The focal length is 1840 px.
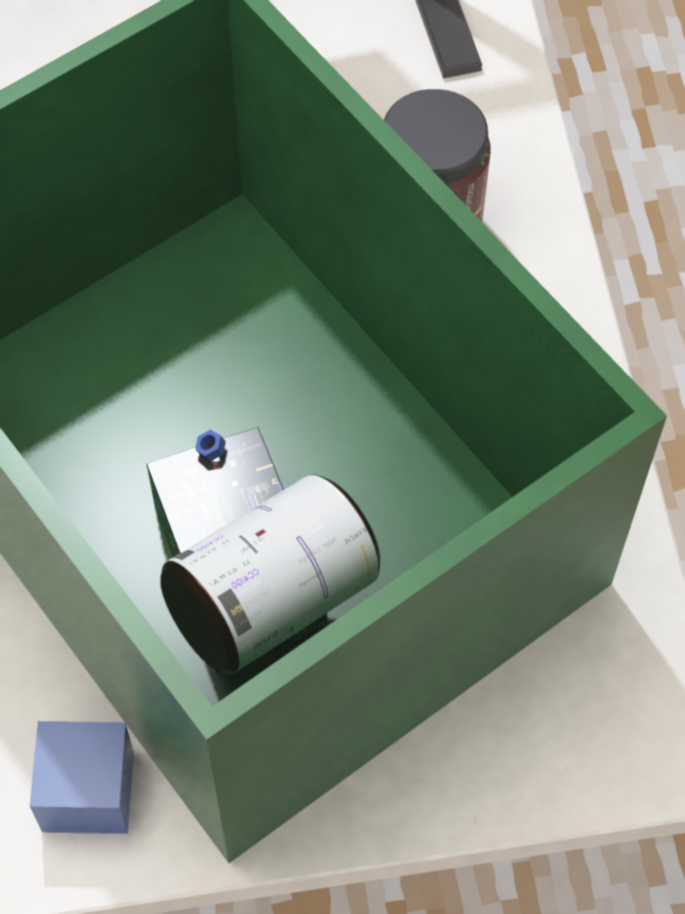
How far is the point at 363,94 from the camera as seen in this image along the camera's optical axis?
1.360 m

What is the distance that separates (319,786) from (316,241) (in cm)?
37.2

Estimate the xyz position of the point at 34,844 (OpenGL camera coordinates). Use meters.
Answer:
(-0.183, -0.230, -1.094)

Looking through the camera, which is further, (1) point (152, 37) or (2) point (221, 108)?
(2) point (221, 108)

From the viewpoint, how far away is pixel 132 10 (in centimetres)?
139.6

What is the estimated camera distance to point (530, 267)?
4.227 ft

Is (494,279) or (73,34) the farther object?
(73,34)

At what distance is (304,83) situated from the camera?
3.635ft

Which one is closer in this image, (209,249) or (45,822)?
(45,822)

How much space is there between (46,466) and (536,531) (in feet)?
1.228

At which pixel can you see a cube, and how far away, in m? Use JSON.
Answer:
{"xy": [82, 777], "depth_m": 1.060}

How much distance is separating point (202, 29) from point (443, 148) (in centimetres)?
17.3

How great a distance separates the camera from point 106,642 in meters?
0.999

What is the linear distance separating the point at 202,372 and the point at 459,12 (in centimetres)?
36.0

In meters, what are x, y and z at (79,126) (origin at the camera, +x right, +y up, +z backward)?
(-0.162, 0.204, -1.135)

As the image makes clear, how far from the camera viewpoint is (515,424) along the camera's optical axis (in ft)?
3.700

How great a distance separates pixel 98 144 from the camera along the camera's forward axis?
1.161m

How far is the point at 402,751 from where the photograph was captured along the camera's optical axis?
1122mm
